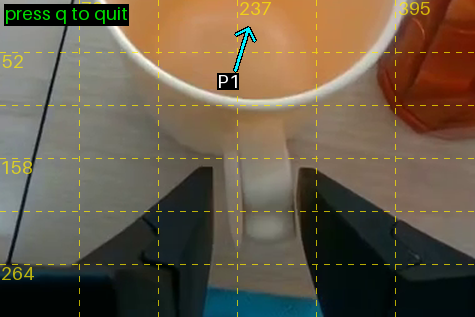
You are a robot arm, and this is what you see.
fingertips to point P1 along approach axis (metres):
0.078
